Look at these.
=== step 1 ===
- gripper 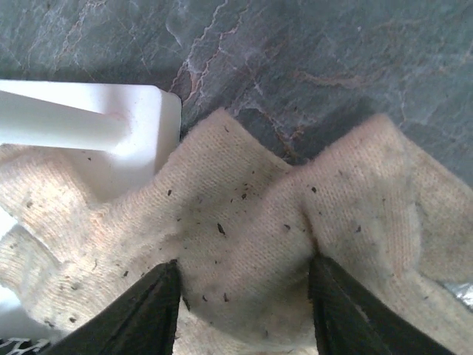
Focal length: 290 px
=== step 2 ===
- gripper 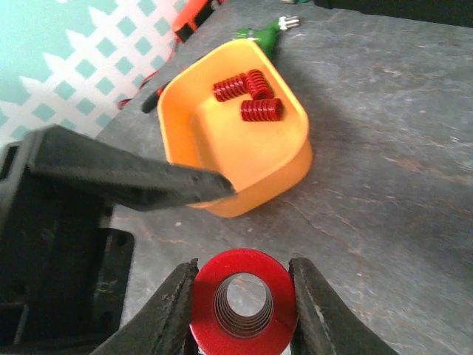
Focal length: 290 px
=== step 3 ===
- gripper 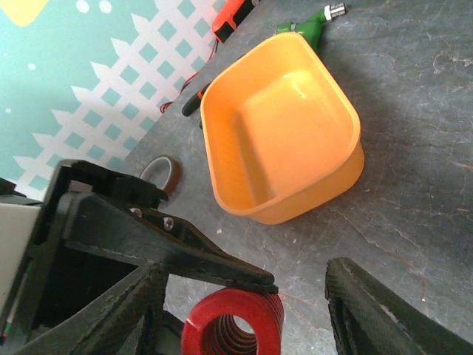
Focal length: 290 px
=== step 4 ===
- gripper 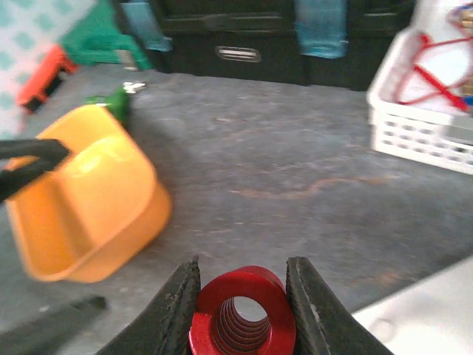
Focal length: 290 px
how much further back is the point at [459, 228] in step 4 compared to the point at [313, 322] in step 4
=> By about 191 millimetres.
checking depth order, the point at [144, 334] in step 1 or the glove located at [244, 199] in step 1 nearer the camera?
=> The point at [144, 334] in step 1 is closest.
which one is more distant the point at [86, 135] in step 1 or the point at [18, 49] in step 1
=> That would be the point at [18, 49] in step 1.
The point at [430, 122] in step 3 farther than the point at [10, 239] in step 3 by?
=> 156 millimetres behind.
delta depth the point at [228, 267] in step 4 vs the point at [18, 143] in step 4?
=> That's about 123 millimetres.
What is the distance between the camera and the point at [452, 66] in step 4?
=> The point at [452, 66] in step 4 sits about 336 millimetres away.
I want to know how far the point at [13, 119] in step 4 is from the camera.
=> 577 millimetres from the camera.
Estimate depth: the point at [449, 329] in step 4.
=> 207 millimetres or so.
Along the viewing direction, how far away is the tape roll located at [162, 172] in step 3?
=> Depth: 495 millimetres.
